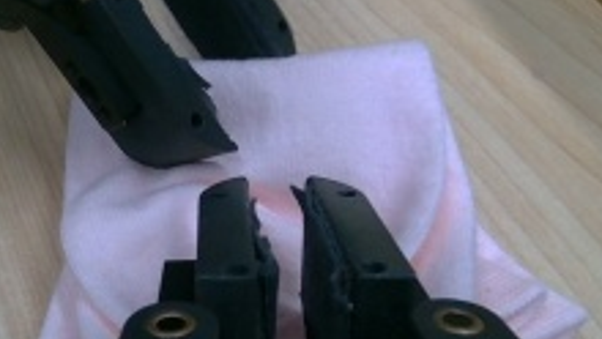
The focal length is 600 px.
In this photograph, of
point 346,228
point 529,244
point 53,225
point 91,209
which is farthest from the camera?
point 529,244

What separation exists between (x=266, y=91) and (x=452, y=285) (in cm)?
4.8

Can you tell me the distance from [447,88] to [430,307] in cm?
10.7

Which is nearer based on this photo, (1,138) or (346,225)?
(346,225)

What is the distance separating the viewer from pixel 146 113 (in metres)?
0.11

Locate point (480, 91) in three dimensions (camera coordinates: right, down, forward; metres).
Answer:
(0.048, -0.021, 0.170)

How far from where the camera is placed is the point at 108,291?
93 millimetres

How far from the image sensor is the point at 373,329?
71 millimetres

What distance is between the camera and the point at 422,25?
0.18m

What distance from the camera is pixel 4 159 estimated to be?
5.09 inches

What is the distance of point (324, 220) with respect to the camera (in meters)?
0.09

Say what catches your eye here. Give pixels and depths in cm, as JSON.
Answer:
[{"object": "cloth", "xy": [332, 116], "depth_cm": 11.0}]

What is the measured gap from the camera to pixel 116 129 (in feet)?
0.33

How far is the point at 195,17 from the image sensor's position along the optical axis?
14.1 centimetres

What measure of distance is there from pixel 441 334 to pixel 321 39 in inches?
4.58

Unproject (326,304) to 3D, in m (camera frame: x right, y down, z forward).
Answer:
(0.003, 0.018, 0.078)

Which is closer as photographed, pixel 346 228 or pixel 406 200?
pixel 346 228
